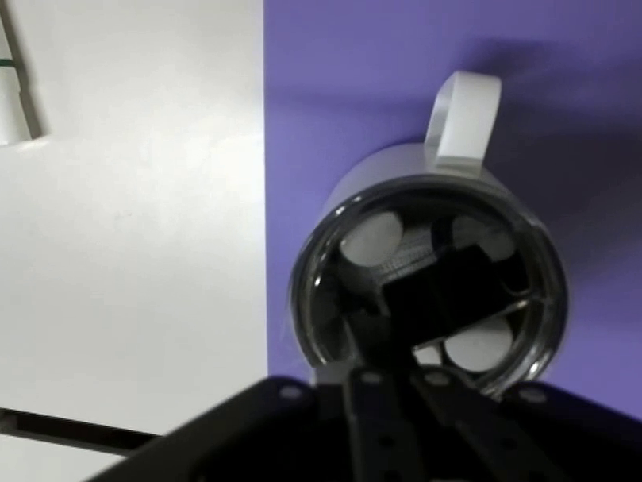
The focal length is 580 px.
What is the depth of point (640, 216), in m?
0.250
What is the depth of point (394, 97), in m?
0.253
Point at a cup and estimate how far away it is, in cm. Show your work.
Location: (428, 252)
Endpoints: (290, 296), (533, 214)
Size in pixels = √((533 - 290)² + (296 - 214)²) = 256 px
Actual size ≈ 7.5 cm
Distance = focal length · actual size / size in pixels = 580 · 7.5 / 256 = 17.0 cm
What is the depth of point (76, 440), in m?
0.366
